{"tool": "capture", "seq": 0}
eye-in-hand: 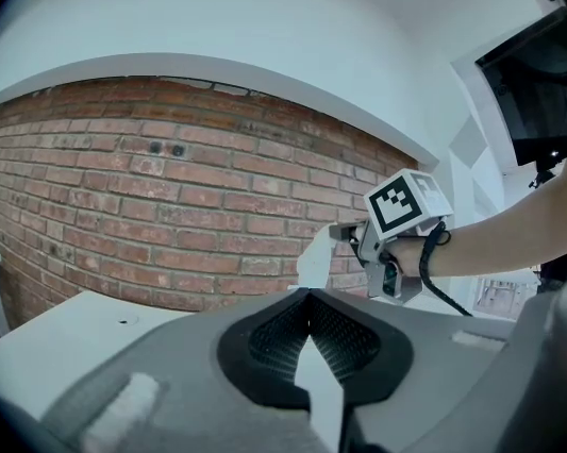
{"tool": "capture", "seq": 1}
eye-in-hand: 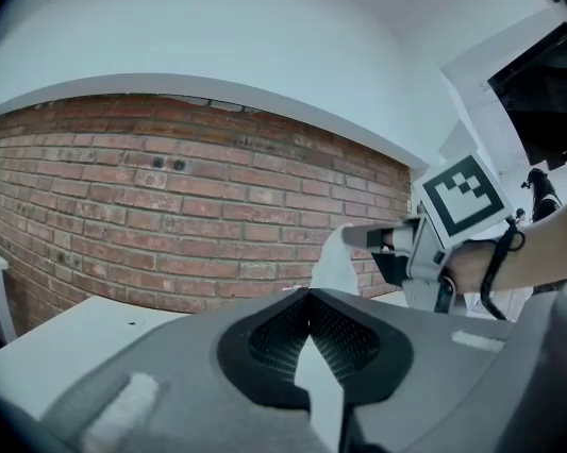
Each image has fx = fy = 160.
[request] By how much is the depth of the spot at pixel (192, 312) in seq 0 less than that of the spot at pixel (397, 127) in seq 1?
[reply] 10 cm.
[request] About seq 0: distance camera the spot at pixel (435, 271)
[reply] ~13 cm.
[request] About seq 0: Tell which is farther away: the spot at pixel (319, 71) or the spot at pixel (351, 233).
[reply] The spot at pixel (319, 71).
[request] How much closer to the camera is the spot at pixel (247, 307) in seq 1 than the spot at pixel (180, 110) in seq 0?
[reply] 28 cm.
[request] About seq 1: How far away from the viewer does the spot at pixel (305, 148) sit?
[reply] ~53 cm.
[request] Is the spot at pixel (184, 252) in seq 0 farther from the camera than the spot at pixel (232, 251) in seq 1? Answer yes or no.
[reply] No.
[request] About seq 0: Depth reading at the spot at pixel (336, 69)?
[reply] ~35 cm.
